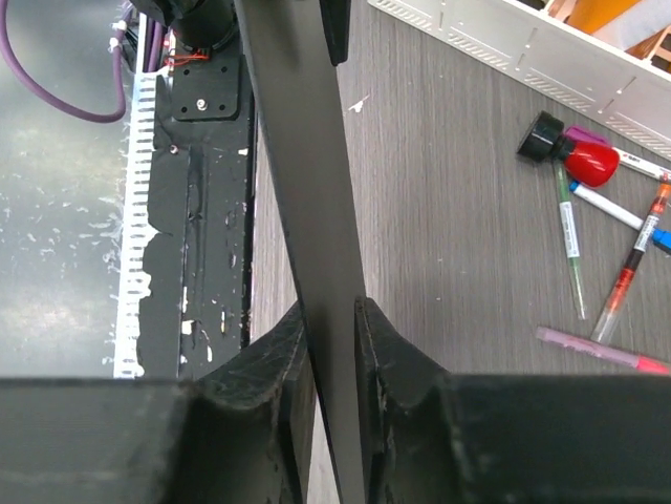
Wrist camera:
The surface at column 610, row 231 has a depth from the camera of 38.7 cm.
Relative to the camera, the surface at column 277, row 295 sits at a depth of 42.6 cm.
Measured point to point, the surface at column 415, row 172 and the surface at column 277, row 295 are 17.3 cm apart.
